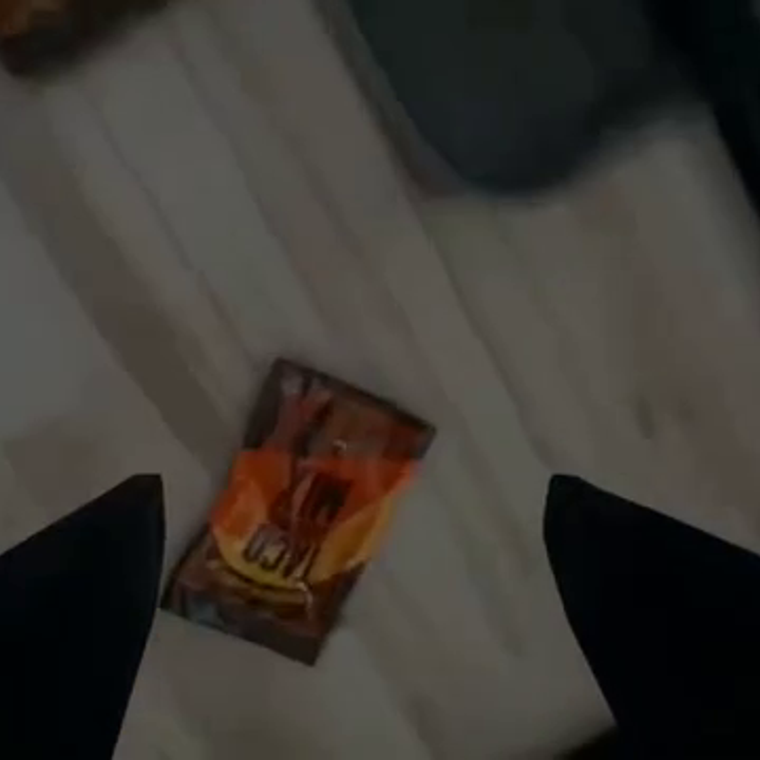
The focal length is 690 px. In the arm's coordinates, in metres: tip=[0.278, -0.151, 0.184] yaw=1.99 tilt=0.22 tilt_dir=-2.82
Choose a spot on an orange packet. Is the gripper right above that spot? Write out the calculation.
Orange packet: at (300, 514)
Spot straight below the gripper: (316, 369)
Offset right in the image ≈ -0.007 m
Offset up in the image ≈ -0.062 m
Image right, in the arm's axes = (cos(yaw), sin(yaw)) = (cos(1.99), sin(1.99)) = (-0.407, 0.913)
Image up, in the arm's axes = (-sin(yaw), cos(yaw)) = (-0.913, -0.407)
Move = offset right × image right + offset up × image up = -0.007 × (-0.407, 0.913) + (-0.062) × (-0.913, -0.407) = (0.059, 0.019) m
New position = tip + move = (0.278, -0.151) + (0.059, 0.019) = (0.337, -0.132) m
Length of the move = √(0.059² + 0.019²) = 0.062 m
Lined up (within 0.02 m)? 0.062 ≥ 0.02, so no
